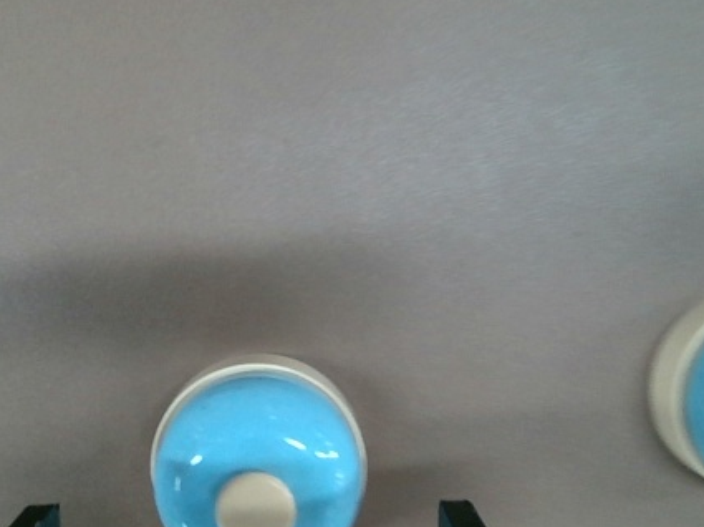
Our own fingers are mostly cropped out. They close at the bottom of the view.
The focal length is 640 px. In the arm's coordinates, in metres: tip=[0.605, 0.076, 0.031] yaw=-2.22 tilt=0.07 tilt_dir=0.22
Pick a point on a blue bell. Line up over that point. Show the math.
Blue bell: pixel (257, 469)
Where the gripper would land: (249, 514)
Offset right in the image ≈ 0.003 m
Offset up in the image ≈ 0.011 m
Image right, in the arm's axes = (cos(yaw), sin(yaw)) = (cos(-2.22), sin(-2.22)) = (-0.605, -0.797)
Image up, in the arm's axes = (-sin(yaw), cos(yaw)) = (0.797, -0.605)
Move = offset right × image right + offset up × image up = 0.003 × (-0.605, -0.797) + 0.011 × (0.797, -0.605) = (0.007, -0.009) m
New position = tip + move = (0.605, 0.076) + (0.007, -0.009) = (0.612, 0.067) m
Distance to move = √(0.007² + (-0.009)²) = 0.011 m
Lined up before moving (within 0.02 m)? 0.011 < 0.02, so yes
